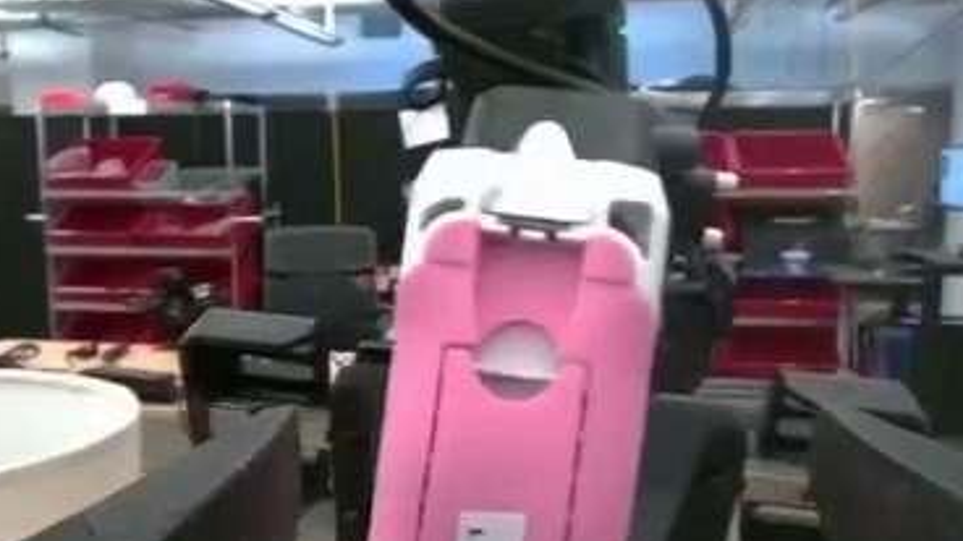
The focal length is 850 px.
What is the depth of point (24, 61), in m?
5.362
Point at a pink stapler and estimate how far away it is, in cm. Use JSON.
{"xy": [537, 226], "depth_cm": 12.0}
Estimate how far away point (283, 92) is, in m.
5.424
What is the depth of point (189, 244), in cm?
458.0
